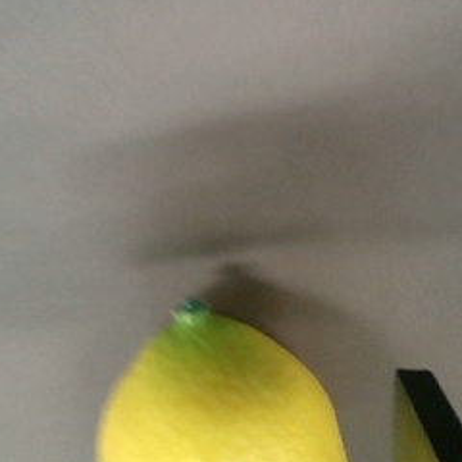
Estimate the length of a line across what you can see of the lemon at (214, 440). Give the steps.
Real size ≈ 5.8 cm
Edges: (97, 440), (341, 440)
Apparent size = 341 − 97 = 244 px
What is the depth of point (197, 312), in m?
0.184
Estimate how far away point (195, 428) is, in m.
0.161
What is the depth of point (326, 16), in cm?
16.2
